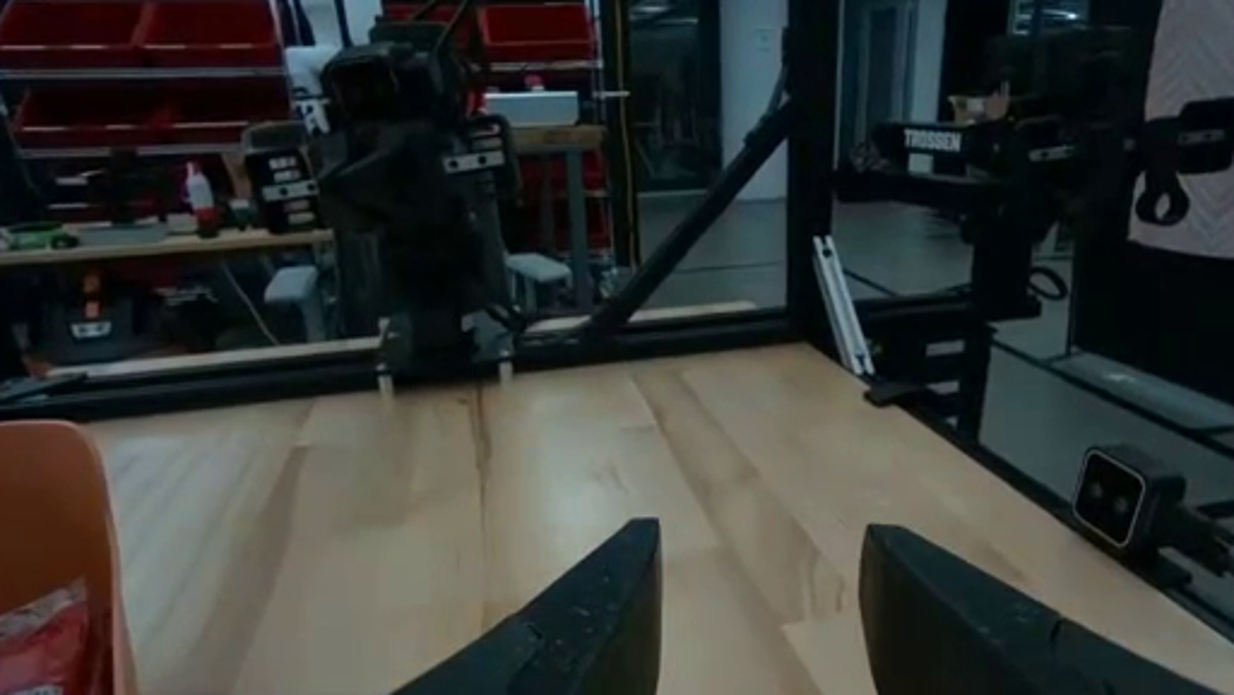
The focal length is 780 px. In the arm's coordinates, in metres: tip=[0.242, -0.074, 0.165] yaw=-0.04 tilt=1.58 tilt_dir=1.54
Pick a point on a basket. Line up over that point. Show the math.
Basket: pixel (15, 506)
Going straight down, the gripper lands: below the image
Gap right in the image ≈ -0.312 m
Gap up in the image ≈ 0.206 m
Image right, in the arm's axes = (cos(yaw), sin(yaw)) = (cos(-0.04), sin(-0.04)) = (0.999, -0.040)
Image up, in the arm's axes = (-sin(yaw), cos(yaw)) = (0.040, 0.999)
Move = gap right * image right + gap up * image up = -0.312 * (0.999, -0.040) + 0.206 * (0.040, 0.999) = (-0.303, 0.218) m
Target = tip + move = (0.242, -0.074) + (-0.303, 0.218) = (-0.061, 0.144) m
Distance to move = sqrt((-0.303)^2 + 0.218^2) = 0.373 m
Lined up already (within 0.02 m)? 0.373 >= 0.02, so no
